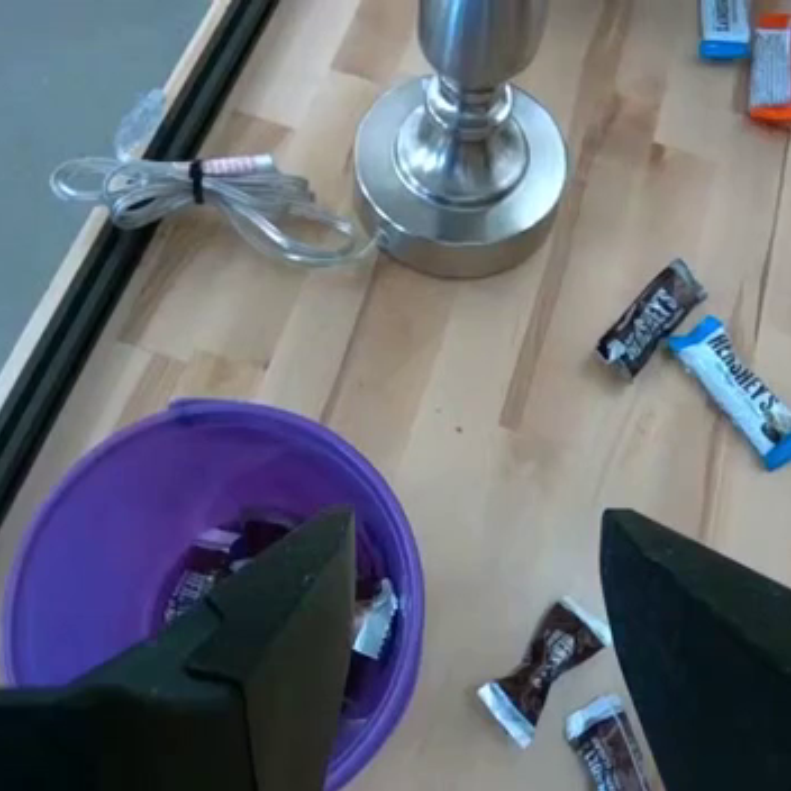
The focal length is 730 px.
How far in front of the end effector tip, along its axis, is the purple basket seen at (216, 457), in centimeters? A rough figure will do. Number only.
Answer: 19
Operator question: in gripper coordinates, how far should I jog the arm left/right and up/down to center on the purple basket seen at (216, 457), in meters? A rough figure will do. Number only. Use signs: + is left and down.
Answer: [0.10, 0.07]
